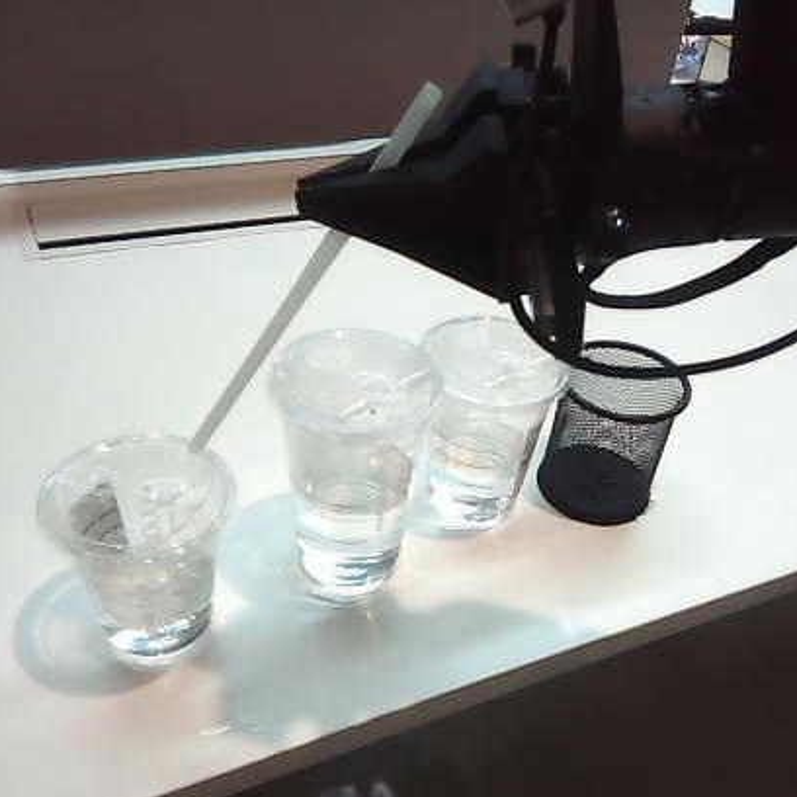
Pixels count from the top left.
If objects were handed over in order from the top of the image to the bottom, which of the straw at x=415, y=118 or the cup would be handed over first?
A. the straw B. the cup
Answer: A
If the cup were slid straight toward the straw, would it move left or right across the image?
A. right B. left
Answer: A
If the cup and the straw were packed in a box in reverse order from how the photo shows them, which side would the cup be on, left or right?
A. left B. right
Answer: B
